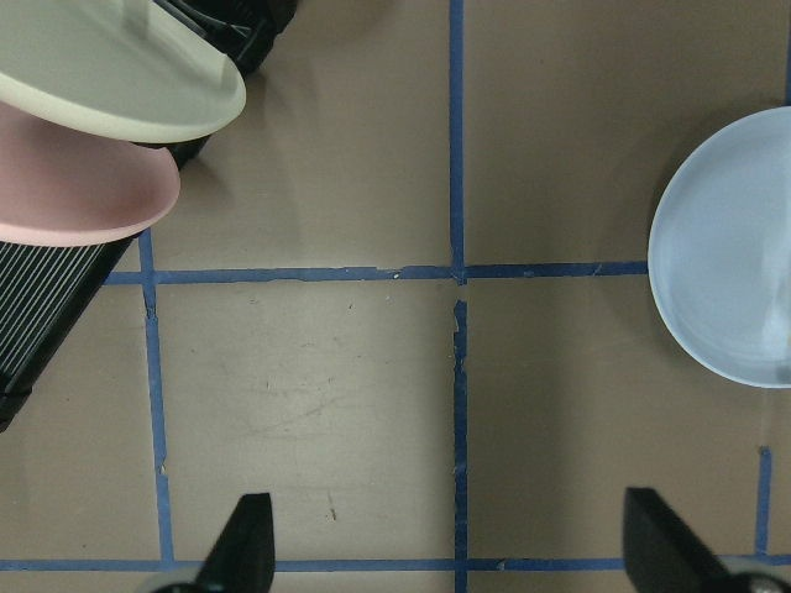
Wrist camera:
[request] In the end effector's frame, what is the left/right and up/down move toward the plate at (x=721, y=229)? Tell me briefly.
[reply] Go 22.8 cm right and 7.9 cm up.
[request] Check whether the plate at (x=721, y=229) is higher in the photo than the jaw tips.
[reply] Yes.
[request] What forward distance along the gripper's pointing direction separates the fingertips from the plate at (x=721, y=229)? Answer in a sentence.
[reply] Counting only the direction the gripper points, the plate at (x=721, y=229) is ahead of the jaw tips by 28.3 cm.
